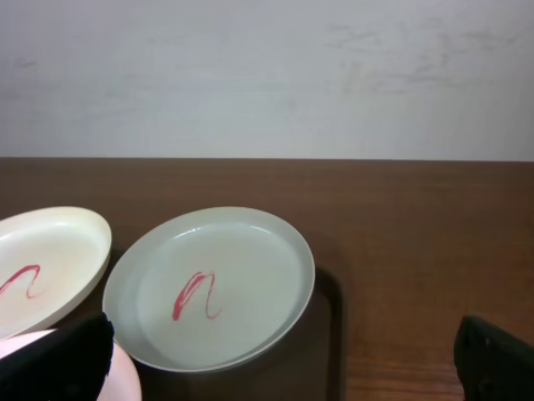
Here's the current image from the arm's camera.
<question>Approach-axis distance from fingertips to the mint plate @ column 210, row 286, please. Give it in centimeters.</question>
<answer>Looks like 21.8 centimeters.</answer>
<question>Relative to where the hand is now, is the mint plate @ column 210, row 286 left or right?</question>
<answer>Left, no doubt.</answer>
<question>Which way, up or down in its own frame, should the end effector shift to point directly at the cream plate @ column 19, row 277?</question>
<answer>Go down.</answer>
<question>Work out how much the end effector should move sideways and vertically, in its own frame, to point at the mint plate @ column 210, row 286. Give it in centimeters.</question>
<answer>Shift 7.2 centimeters left and 15.7 centimeters down.</answer>
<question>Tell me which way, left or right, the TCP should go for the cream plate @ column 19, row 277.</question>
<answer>Hmm, left.</answer>
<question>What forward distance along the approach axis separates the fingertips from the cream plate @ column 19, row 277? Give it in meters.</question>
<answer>About 0.238 meters.</answer>
